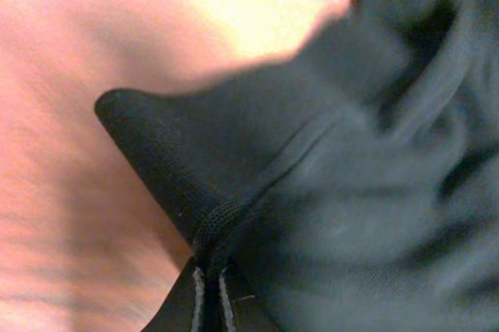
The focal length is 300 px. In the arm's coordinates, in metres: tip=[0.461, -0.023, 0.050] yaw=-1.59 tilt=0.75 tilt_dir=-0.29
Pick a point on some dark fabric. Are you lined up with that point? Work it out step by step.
Dark fabric: at (319, 167)
Spot straight below the gripper: (181, 262)
Offset right in the image ≈ 0.080 m
Offset up in the image ≈ 0.055 m
Image right, in the arm's axes = (cos(yaw), sin(yaw)) = (cos(-1.59), sin(-1.59)) = (-0.019, -1.000)
Image up, in the arm's axes = (-sin(yaw), cos(yaw)) = (1.000, -0.019)
Move = offset right × image right + offset up × image up = 0.080 × (-0.019, -1.000) + 0.055 × (1.000, -0.019) = (0.053, -0.081) m
Target = tip + move = (0.461, -0.023) + (0.053, -0.081) = (0.514, -0.104) m
Length of the move = √(0.053² + (-0.081)²) = 0.097 m
Lined up (within 0.02 m)? 0.097 ≥ 0.02, so no
